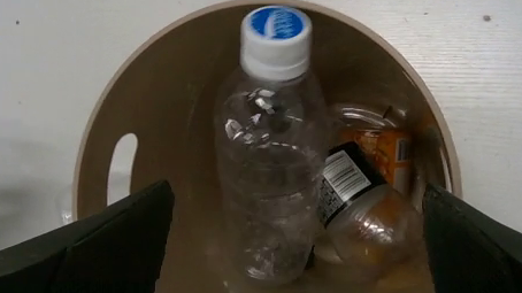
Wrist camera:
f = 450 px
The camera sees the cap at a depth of 195mm.
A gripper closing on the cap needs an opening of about 30mm.
